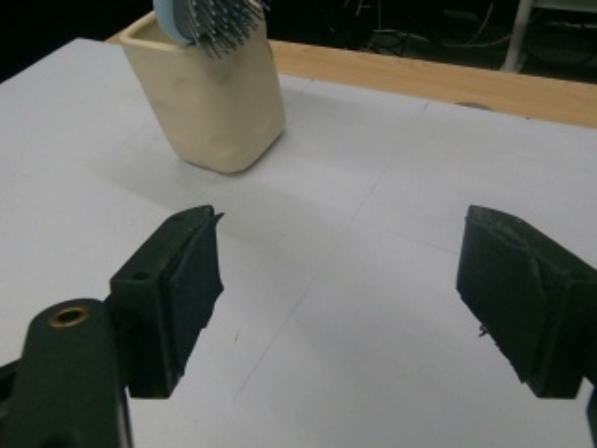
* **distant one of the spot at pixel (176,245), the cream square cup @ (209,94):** The cream square cup @ (209,94)
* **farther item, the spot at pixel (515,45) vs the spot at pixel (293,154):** The spot at pixel (515,45)
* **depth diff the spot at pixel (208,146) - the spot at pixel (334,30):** -1415 mm
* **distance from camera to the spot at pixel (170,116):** 297 mm
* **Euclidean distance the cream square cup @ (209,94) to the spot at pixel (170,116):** 48 mm
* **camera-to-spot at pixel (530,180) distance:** 272 mm
